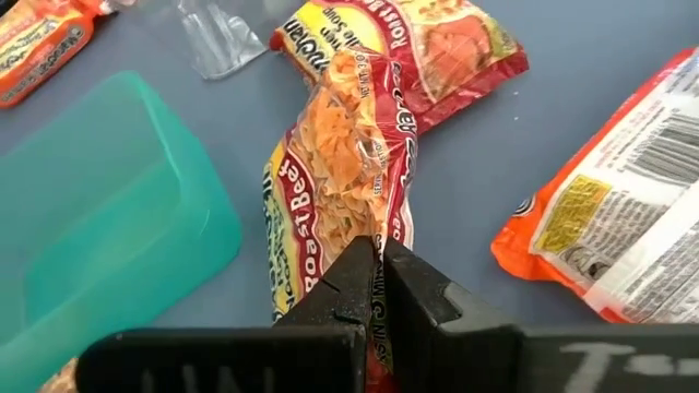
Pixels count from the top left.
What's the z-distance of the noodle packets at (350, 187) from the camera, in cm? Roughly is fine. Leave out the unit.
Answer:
11
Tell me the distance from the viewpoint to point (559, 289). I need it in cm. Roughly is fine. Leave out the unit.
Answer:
16
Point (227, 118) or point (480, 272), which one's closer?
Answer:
point (480, 272)
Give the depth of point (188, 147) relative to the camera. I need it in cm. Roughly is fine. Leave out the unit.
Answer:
21
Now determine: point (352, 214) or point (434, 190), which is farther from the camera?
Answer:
point (434, 190)
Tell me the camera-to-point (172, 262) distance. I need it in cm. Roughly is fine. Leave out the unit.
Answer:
18
